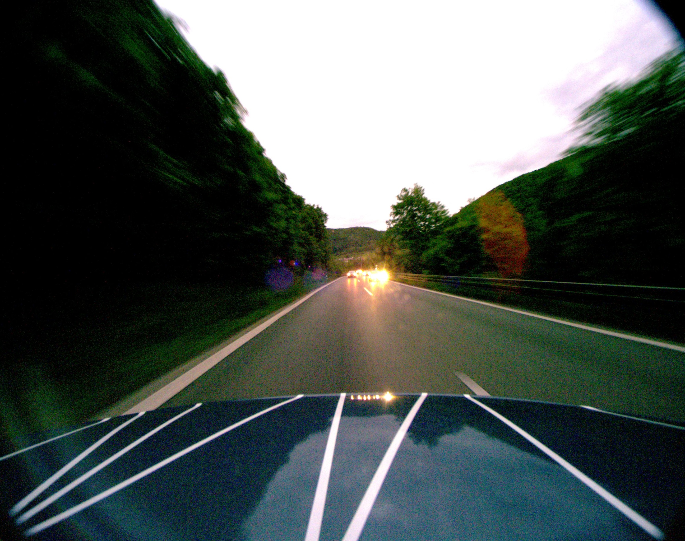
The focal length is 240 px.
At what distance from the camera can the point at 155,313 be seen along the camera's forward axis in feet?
24.5

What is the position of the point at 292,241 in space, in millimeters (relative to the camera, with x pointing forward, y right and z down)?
(32915, -6957, -4293)

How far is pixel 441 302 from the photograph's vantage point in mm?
11557

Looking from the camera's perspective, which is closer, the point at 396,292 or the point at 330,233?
the point at 396,292

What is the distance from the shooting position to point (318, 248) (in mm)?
56093

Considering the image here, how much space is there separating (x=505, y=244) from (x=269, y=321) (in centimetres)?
2045

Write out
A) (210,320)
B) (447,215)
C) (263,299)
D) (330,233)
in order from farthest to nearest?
1. (330,233)
2. (447,215)
3. (263,299)
4. (210,320)

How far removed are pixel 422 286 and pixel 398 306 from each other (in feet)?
33.6

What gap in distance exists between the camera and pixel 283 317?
346 inches

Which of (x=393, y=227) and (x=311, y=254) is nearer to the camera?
(x=393, y=227)

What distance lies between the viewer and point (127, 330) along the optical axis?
6.05 metres

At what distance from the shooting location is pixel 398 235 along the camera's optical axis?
134 ft

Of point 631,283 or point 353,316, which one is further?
point 631,283

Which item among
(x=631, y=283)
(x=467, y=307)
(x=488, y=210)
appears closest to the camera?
(x=467, y=307)

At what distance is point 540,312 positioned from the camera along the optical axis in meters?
7.88

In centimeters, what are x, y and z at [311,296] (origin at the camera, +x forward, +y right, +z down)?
(1601, -217, 154)

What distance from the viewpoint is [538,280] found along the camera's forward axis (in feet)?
62.3

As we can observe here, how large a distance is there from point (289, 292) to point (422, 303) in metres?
10.6

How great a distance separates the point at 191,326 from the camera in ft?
20.8

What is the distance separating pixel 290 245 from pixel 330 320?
25432 millimetres

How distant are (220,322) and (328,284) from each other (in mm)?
20486

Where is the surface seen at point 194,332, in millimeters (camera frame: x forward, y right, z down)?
(6085, -3776, 1502)

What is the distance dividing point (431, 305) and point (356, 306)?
3.38 meters
